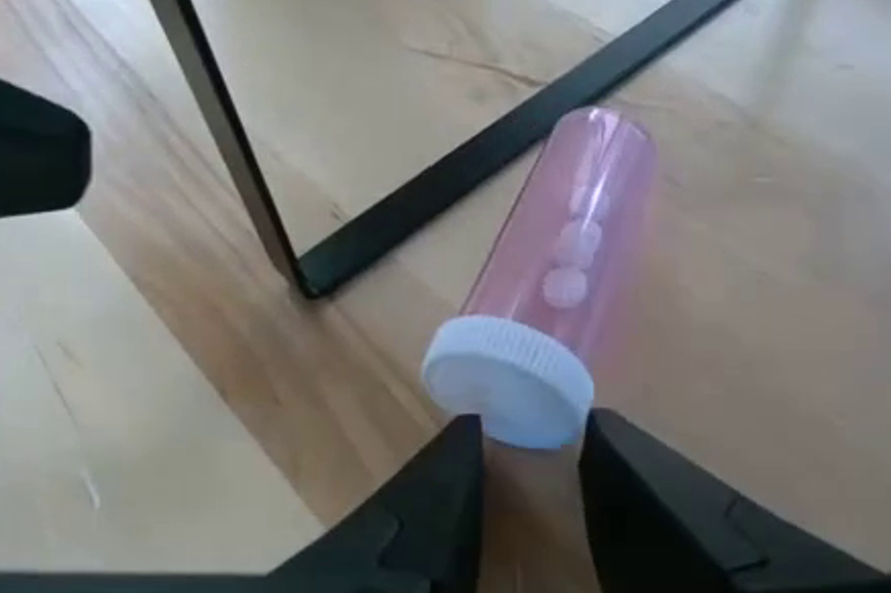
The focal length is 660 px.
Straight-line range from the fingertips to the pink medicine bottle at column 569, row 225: 0.04m.
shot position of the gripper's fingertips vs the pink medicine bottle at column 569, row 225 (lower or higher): Lower.
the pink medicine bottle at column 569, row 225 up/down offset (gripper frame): Up: 0.03m.
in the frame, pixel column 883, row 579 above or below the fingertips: Below.
